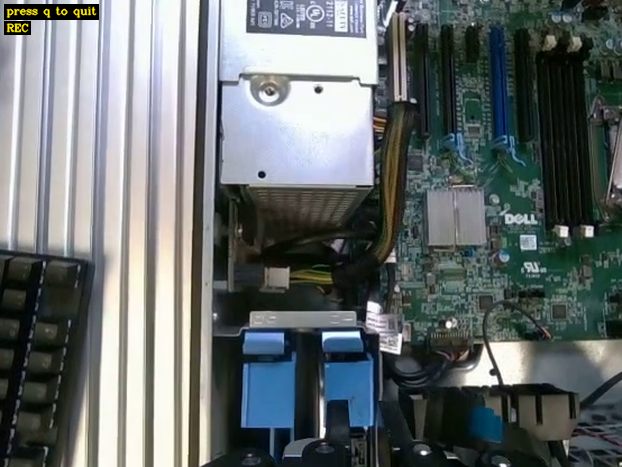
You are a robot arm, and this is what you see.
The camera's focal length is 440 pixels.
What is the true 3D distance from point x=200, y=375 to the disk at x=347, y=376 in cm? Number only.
5.8

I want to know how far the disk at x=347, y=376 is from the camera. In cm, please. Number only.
17.8

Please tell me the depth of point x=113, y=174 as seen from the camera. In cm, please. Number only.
34.3

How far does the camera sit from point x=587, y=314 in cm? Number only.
32.2

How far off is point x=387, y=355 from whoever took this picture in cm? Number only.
31.3

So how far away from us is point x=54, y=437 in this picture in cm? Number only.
29.6

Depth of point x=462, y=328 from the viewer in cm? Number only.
31.6

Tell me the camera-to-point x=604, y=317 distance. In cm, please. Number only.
32.2

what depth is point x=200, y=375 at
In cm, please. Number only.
16.4

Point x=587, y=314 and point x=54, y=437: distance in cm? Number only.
38.9

